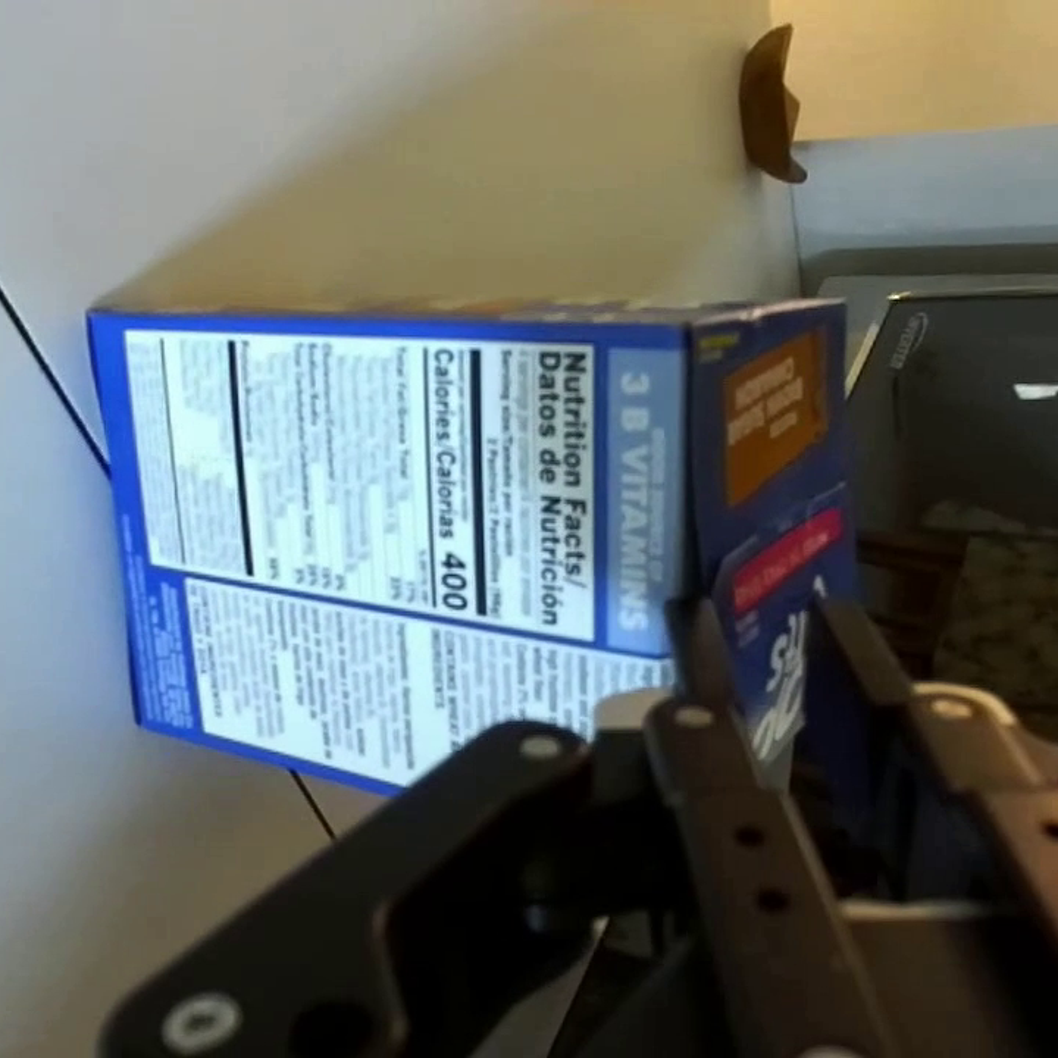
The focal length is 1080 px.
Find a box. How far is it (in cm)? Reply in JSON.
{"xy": [429, 487], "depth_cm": 19.1}
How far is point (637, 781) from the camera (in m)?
0.123
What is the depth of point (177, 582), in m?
0.228
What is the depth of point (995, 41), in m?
0.589
